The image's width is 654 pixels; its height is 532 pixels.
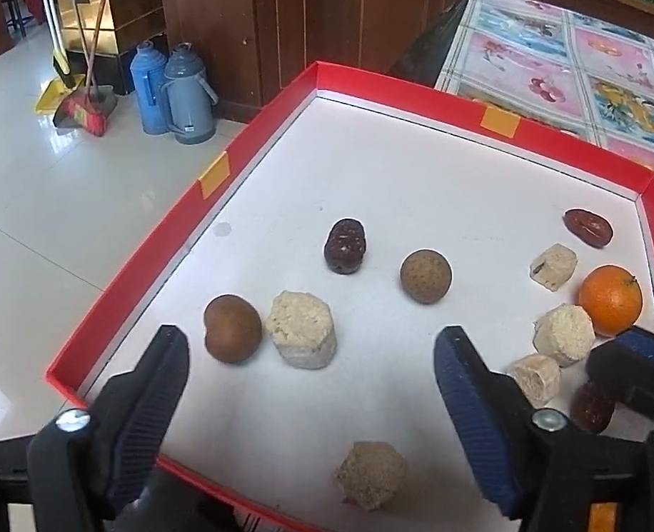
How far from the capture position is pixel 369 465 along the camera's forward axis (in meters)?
0.13

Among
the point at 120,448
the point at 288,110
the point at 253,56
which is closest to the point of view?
the point at 120,448

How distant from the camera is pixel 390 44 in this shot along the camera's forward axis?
4.374 feet

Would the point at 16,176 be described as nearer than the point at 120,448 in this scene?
No

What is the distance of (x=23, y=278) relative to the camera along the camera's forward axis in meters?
1.13

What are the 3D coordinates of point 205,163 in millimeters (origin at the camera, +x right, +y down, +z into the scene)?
(-431, -356, 1486)

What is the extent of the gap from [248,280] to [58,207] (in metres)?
1.47

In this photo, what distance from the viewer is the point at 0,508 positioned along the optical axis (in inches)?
2.33

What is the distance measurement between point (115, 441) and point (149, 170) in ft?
5.13

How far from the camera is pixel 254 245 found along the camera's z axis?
0.688ft

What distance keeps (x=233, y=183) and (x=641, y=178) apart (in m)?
0.27

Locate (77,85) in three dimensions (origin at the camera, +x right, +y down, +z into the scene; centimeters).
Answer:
(-119.3, -83.4, 172.6)

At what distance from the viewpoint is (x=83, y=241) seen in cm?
124.0

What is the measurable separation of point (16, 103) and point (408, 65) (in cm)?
236.7

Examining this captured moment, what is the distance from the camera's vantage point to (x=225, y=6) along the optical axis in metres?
1.28

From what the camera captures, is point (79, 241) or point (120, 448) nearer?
point (120, 448)

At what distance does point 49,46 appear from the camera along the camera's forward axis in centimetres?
235.1

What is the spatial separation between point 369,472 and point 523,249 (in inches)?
5.83

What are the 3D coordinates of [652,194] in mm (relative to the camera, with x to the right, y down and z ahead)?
(224, -42, 240)

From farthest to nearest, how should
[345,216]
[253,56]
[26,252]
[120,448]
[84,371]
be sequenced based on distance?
[253,56] → [26,252] → [345,216] → [84,371] → [120,448]

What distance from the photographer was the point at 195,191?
195 mm

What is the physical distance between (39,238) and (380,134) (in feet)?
4.51
